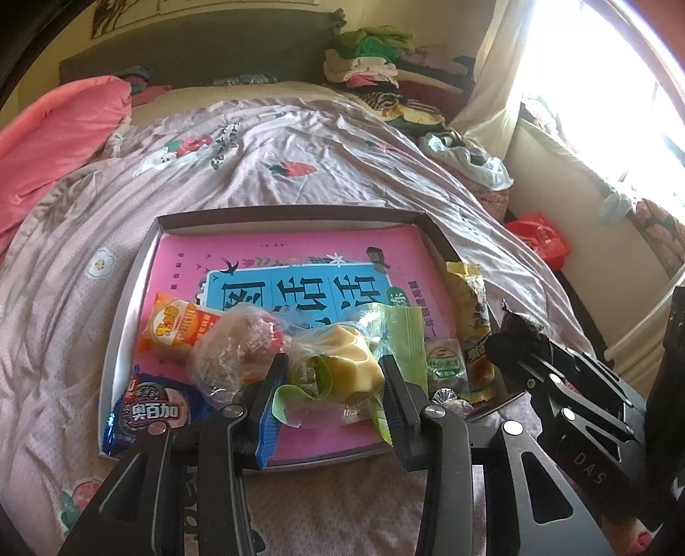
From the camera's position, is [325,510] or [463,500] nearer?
[463,500]

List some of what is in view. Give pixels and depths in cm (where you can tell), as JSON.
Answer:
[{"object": "bed", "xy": [299, 162], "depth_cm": 40.4}, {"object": "clear-and-green pastry bag", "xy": [343, 363]}]

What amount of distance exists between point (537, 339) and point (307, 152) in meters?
0.467

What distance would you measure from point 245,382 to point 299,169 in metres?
0.353

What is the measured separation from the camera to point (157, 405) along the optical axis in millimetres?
121

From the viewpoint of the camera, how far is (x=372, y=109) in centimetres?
119.2

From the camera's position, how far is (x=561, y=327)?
0.857 ft

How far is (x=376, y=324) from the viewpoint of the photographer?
5.33 inches

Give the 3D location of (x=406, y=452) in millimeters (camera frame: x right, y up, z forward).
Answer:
(20, -47, 66)

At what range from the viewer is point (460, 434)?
0.210 ft

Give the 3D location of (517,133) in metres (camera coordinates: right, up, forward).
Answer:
(1.149, 1.019, 1.163)

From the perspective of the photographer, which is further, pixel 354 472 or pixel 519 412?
pixel 519 412

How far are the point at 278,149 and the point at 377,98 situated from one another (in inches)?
44.66

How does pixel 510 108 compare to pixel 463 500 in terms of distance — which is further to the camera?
pixel 510 108

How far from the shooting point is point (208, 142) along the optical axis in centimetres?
40.8

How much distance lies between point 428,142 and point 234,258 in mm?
1360

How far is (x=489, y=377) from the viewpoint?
0.172m

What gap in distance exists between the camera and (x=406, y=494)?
138mm
